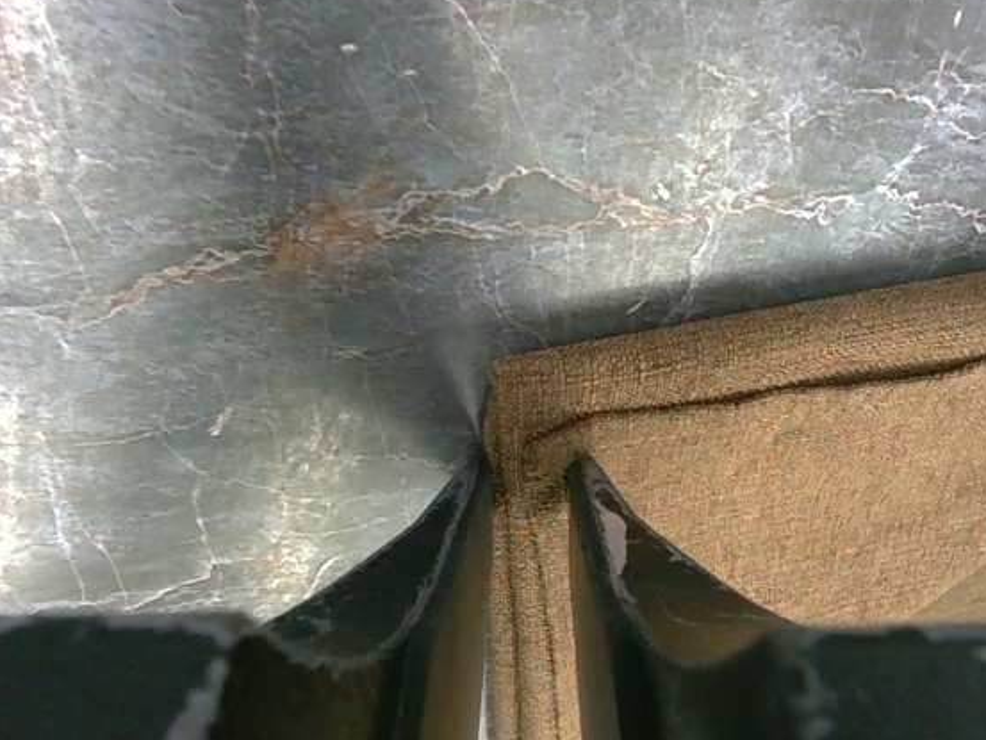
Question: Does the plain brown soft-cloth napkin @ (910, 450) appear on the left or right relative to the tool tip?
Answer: Right

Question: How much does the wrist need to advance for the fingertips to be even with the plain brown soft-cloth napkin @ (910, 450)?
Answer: 2.0 centimeters

